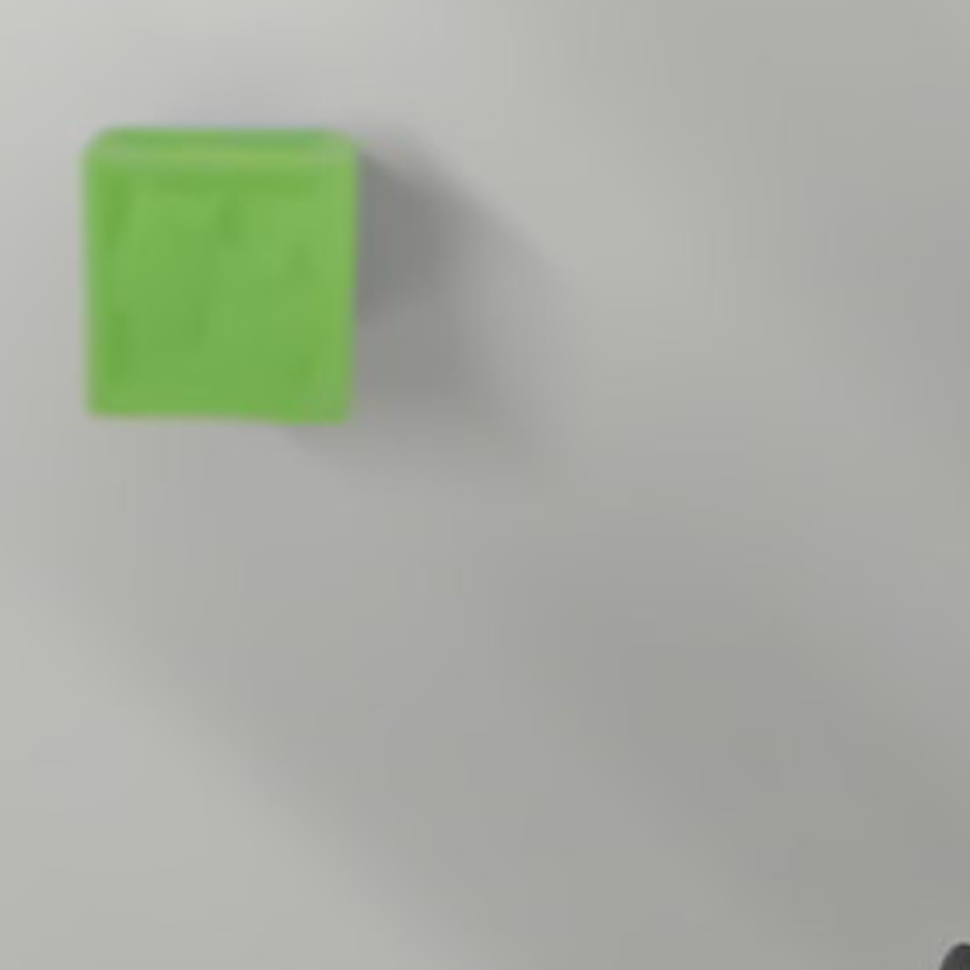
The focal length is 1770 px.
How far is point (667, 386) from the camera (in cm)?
46.8
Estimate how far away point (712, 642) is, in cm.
48.7
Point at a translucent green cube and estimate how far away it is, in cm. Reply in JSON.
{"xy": [218, 229], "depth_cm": 35.4}
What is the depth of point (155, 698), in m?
0.491
